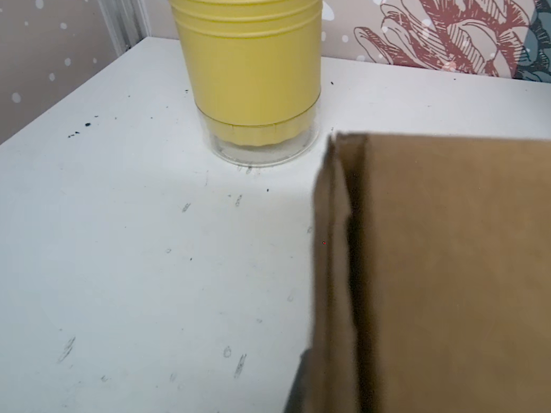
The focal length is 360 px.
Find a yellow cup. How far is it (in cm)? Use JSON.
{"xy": [246, 6], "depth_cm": 22.4}
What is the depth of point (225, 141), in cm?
29.7
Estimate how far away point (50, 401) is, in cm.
18.3
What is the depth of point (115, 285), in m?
0.231
